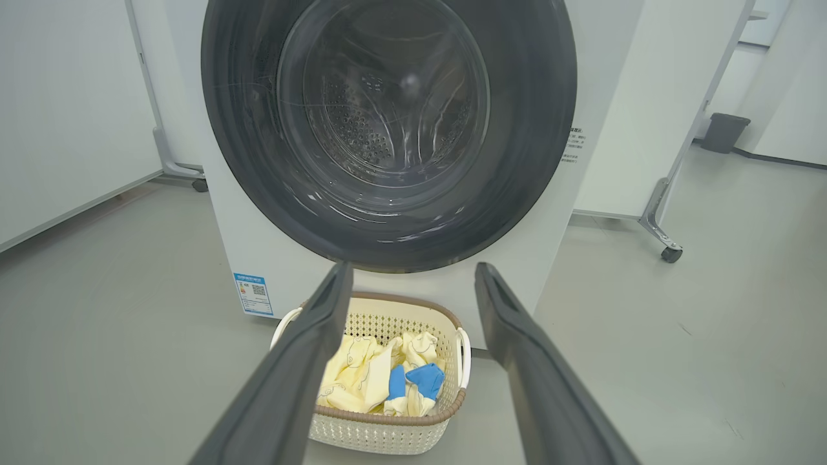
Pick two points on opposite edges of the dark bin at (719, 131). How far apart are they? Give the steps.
True span ≈ 25.9 cm
Endpoints: (708, 127), (738, 138)
Span in the image = √((738 - 708)² + (138 - 127)²) = 32 px
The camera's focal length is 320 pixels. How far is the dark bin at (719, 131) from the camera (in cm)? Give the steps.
Distance = focal length · true span / span in the image = 320 · 25.9 / 32 = 259.0 cm
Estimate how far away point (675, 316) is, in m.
0.798
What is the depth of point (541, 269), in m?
0.519
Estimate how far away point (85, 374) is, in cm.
54.6
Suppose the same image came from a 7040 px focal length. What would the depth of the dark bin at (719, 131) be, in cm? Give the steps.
Distance = focal length · true span / span in the image = 7040 · 25.9 / 32 = 5698.0 cm
